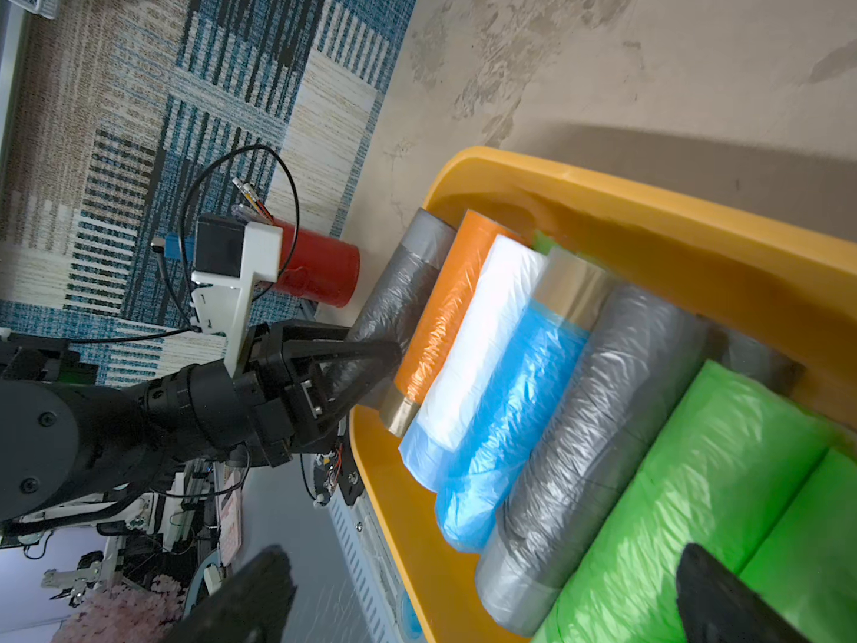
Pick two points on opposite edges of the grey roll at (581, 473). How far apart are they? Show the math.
Actual size ≈ 14.7 cm
Edge pixels: (503, 627), (668, 303)
Apparent size = √((668 − 503)² + (627 − 303)²) = 364 px
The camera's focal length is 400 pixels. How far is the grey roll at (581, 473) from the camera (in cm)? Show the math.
Distance from the camera = focal length × actual size ÷ apparent size = 400 × 14.7 ÷ 364 = 16.2 cm
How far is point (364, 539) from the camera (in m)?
0.434
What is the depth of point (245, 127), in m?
0.604
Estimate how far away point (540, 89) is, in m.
0.347
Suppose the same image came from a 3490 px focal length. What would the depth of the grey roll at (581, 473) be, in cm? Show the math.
Distance from the camera = focal length × actual size ÷ apparent size = 3490 × 14.7 ÷ 364 = 140.9 cm
